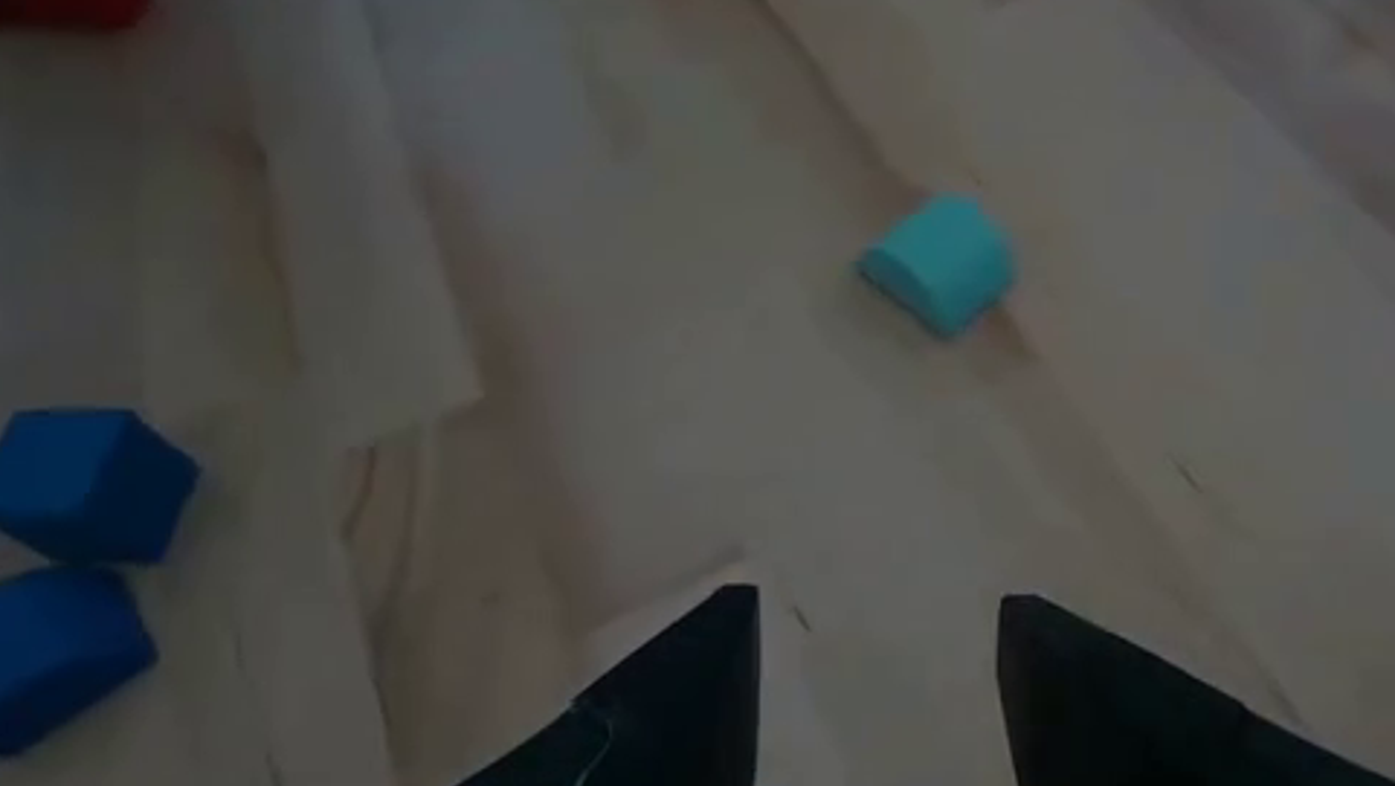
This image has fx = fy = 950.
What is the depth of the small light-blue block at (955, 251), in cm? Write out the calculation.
Actual size ≈ 3.4 cm
Edges: (902, 305), (988, 219)
Size in the image = √((988 − 902)² + (305 − 219)²) = 122 px
Distance from the camera = focal length × actual size ÷ size in the image = 950 × 3.4 ÷ 122 = 26.5 cm
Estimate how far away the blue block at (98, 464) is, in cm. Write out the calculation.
Actual size ≈ 4.0 cm
Edges: (50, 555), (127, 412)
Size in the image = √((127 − 50)² + (555 − 412)²) = 162 px
Distance from the camera = focal length × actual size ÷ size in the image = 950 × 4.0 ÷ 162 = 23.5 cm
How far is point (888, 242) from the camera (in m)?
0.257
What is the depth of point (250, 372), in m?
0.277
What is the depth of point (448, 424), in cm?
26.1
